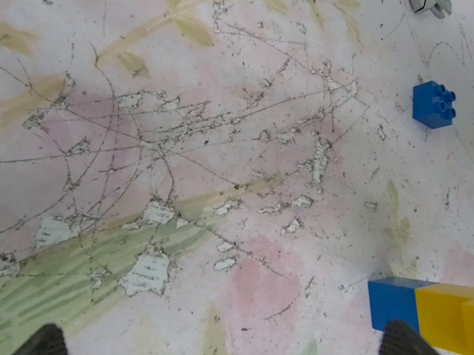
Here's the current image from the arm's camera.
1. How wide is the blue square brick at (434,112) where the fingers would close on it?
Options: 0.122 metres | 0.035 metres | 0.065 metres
0.035 metres
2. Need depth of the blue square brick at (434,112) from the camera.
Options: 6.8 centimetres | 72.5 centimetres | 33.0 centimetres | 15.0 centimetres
33.0 centimetres
